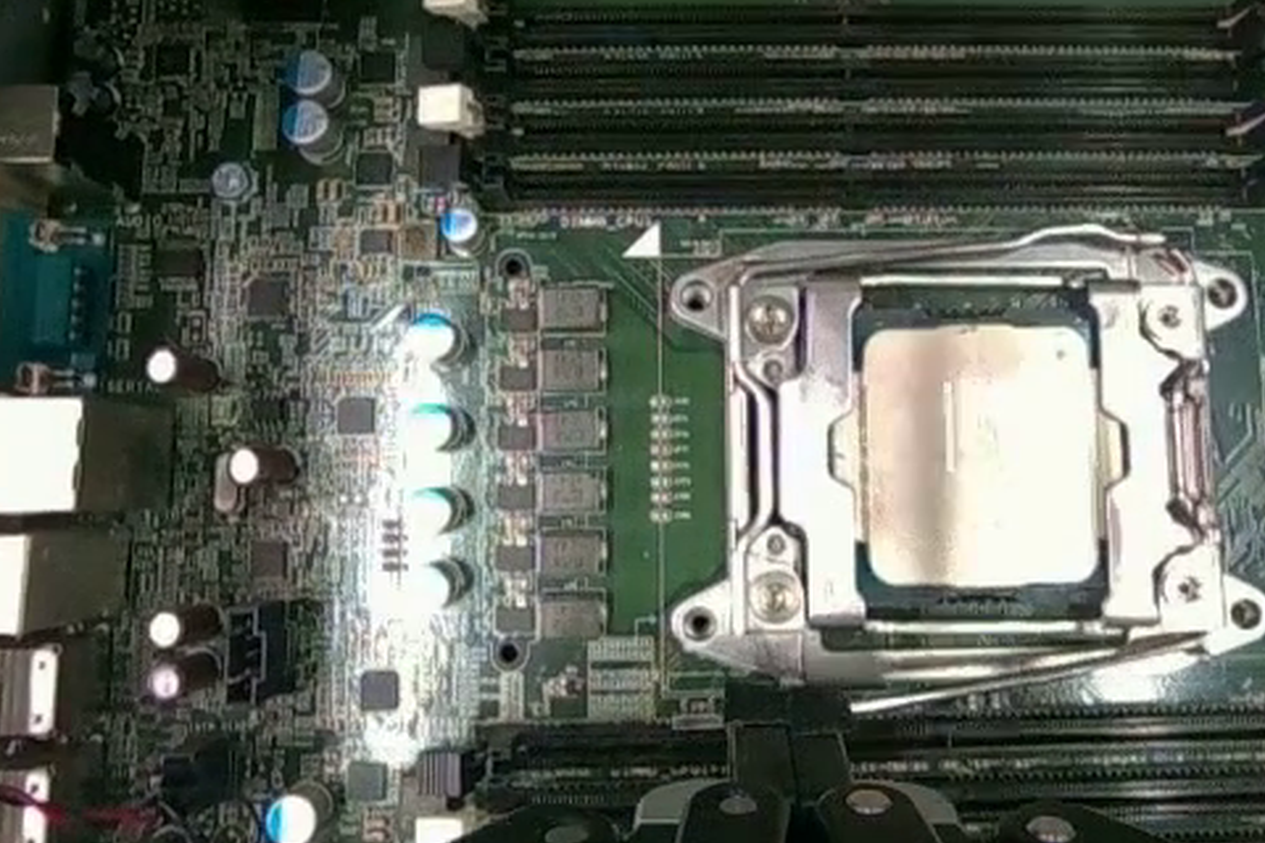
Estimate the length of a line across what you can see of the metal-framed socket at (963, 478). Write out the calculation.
True size ≈ 7.8 cm
Opposite edges: (949, 243), (977, 692)
Size in pixels = √((977 − 949)² + (692 − 243)²) = 450 px
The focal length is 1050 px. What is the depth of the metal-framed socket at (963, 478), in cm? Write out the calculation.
Distance from the camera = focal length × true size ÷ size in pixels = 1050 × 7.8 ÷ 450 = 18.2 cm
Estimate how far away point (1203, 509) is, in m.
0.179
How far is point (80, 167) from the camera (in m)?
0.169
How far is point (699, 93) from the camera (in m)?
0.190
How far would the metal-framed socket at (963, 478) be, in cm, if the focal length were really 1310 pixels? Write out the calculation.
Distance from the camera = focal length × true size ÷ size in pixels = 1310 × 7.8 ÷ 450 = 22.7 cm
